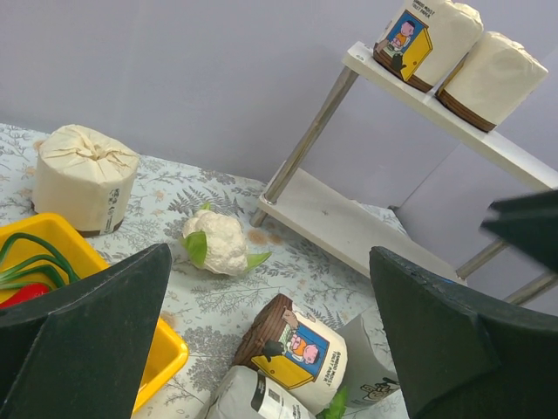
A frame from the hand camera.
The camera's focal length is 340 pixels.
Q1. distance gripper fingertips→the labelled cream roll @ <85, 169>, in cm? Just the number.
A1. 35.7

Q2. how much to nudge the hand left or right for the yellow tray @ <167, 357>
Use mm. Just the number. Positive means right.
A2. -113

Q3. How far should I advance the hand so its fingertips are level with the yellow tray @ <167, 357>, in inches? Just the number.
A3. 1.3

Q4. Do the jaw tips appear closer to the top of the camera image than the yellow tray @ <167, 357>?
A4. yes

